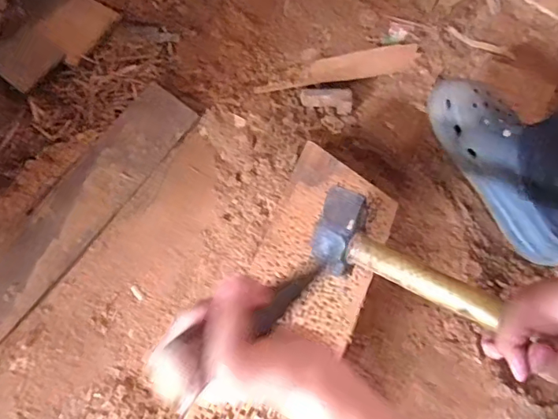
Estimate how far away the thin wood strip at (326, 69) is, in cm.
74.7
